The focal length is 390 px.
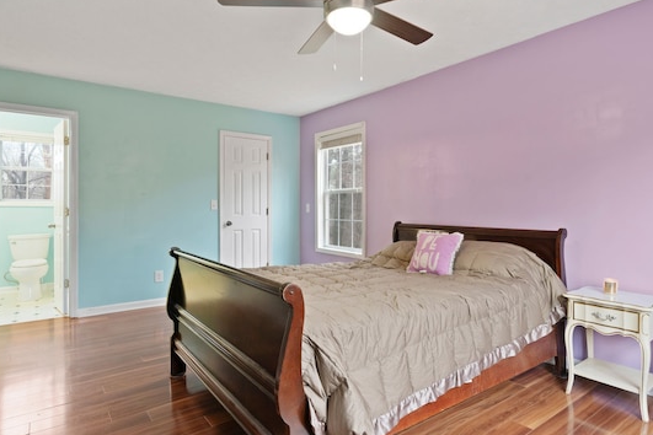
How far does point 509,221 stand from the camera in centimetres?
319

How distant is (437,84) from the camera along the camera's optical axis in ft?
12.3

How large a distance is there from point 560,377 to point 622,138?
170 centimetres

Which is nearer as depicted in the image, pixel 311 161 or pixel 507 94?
pixel 507 94

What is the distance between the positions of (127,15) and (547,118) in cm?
314

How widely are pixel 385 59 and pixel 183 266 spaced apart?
2424mm

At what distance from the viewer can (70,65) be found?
3.69 m

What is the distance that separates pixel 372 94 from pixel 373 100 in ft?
0.25

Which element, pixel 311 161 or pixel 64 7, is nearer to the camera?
pixel 64 7

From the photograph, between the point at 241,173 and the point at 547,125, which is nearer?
the point at 547,125

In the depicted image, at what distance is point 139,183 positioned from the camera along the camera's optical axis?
4542mm

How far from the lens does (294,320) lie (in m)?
1.50

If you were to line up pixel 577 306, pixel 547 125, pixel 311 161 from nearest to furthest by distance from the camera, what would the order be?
pixel 577 306, pixel 547 125, pixel 311 161

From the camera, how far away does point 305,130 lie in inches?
225

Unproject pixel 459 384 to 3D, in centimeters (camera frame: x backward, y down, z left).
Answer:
(-208, 89, -71)

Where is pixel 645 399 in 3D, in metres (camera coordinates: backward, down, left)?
(-2.14, 1.02, -1.78)

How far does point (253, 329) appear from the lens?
1.79 metres

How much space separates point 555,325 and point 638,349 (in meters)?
0.49

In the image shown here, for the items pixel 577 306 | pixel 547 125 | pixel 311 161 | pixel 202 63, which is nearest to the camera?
pixel 577 306

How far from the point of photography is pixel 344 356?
167 centimetres

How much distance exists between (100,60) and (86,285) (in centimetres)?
232

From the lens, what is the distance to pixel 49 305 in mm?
4822

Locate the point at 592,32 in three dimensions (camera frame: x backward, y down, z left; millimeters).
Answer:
(-2631, -1302, -1869)
